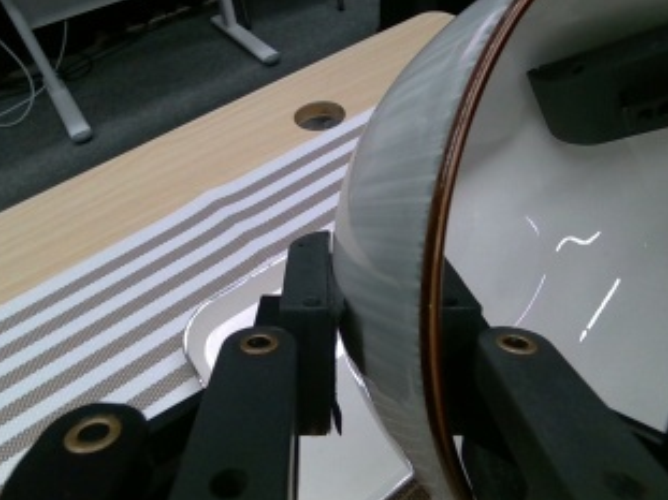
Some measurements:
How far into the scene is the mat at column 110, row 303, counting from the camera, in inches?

12.5

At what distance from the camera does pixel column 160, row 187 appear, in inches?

15.6

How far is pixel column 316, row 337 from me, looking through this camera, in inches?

3.1

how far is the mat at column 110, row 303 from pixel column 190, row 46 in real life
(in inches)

77.1

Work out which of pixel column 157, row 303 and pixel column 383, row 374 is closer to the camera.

pixel column 383, row 374

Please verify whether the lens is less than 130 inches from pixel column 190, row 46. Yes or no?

yes

